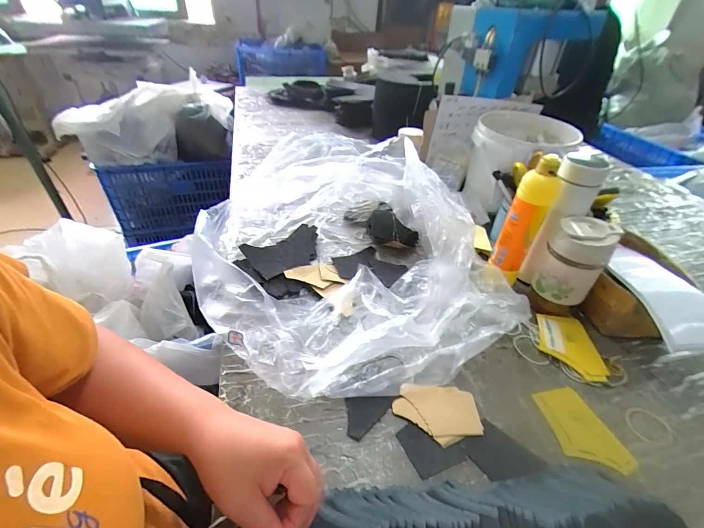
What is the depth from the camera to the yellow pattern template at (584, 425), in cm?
41.7
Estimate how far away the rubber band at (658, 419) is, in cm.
42.4
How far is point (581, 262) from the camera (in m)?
0.499
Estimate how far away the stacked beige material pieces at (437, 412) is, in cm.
41.5
